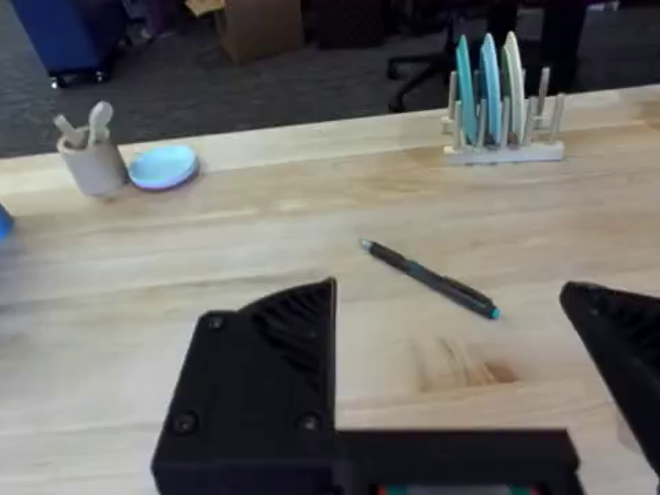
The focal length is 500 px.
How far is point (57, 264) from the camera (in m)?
0.504
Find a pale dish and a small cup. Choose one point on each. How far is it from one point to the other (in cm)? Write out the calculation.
Pale dish: pixel (162, 167), depth: about 60.7 cm
Small cup: pixel (91, 158), depth: about 56.0 cm
Gap across the image: about 6.4 cm
Depth gap = 60.7 - 56.0 = 4.7 cm
Distance = sqrt(gap across the image^2 + depth gap^2) = sqrt(6.4^2 + 4.7^2) = 7.9 cm
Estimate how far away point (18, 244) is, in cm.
53.5
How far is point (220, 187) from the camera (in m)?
0.573
